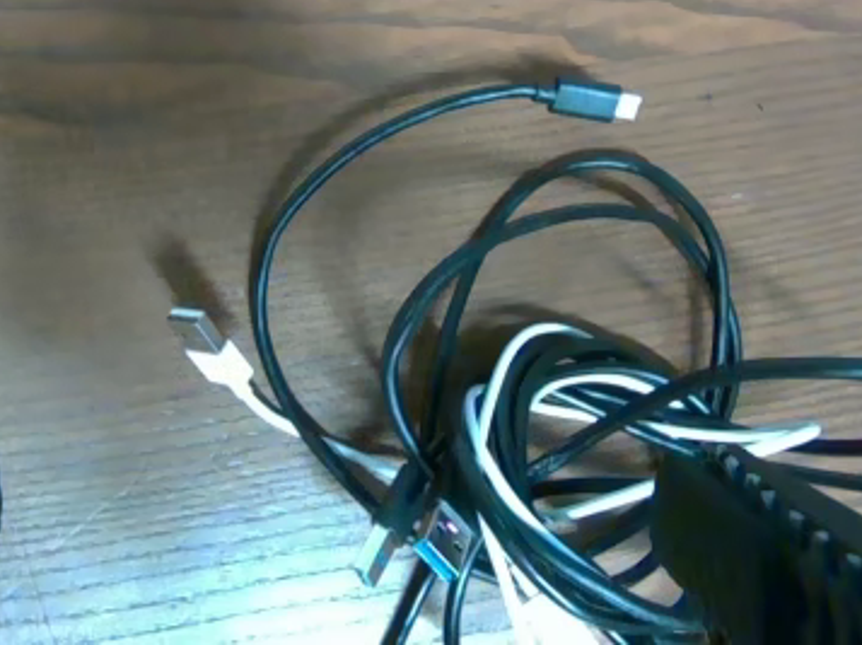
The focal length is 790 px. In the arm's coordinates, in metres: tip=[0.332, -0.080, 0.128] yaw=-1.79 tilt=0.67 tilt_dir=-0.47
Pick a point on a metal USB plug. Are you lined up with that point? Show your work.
Metal USB plug: pixel (199, 332)
Going straight down, the gripper lands at: (234, 414)
Gap right in the image ≈ -0.012 m
Gap up in the image ≈ 0.022 m
Image right, in the arm's axes = (cos(yaw), sin(yaw)) = (cos(-1.79), sin(-1.79)) = (-0.217, -0.976)
Image up, in the arm's axes = (-sin(yaw), cos(yaw)) = (0.976, -0.217)
Move = gap right × image right + gap up × image up = -0.012 × (-0.217, -0.976) + 0.022 × (0.976, -0.217) = (0.024, 0.007) m
Target = tip + move = (0.332, -0.080) + (0.024, 0.007) = (0.356, -0.073) m
Length of the move = √(0.024² + 0.007²) = 0.025 m
Lined up (within 0.02 m)? 0.025 ≥ 0.02, so no
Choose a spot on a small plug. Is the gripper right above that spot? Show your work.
Small plug: pixel (597, 102)
Going straight down, the gripper lands at: (234, 414)
Gap right in the image ≈ 0.105 m
Gap up in the image ≈ 0.093 m
Image right, in the arm's axes = (cos(yaw), sin(yaw)) = (cos(-1.79), sin(-1.79)) = (-0.217, -0.976)
Image up, in the arm's axes = (-sin(yaw), cos(yaw)) = (0.976, -0.217)
Move = gap right × image right + gap up × image up = 0.105 × (-0.217, -0.976) + 0.093 × (0.976, -0.217) = (0.068, -0.123) m
Target = tip + move = (0.332, -0.080) + (0.068, -0.123) = (0.400, -0.203) m
Length of the move = √(0.068² + (-0.123)²) = 0.141 m
Lined up (within 0.02 m)? 0.141 ≥ 0.02, so no
